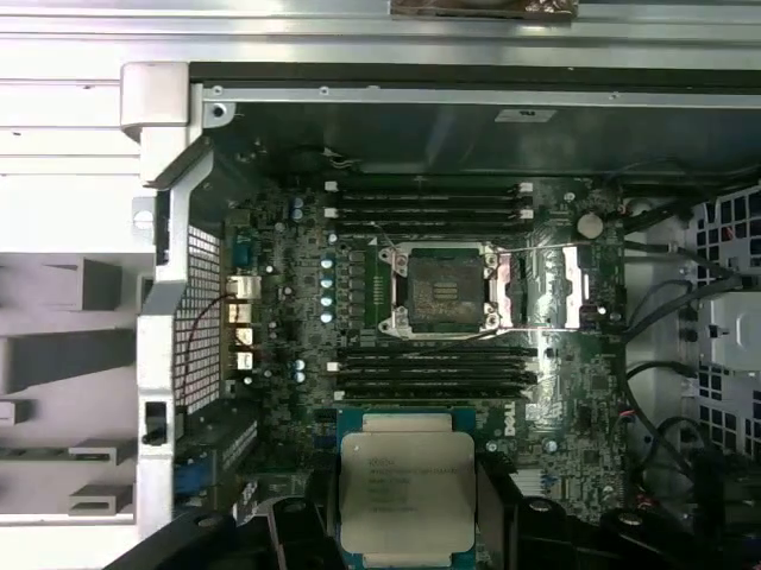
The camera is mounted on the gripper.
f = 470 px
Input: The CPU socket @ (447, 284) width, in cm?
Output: I'd estimate 9 cm.
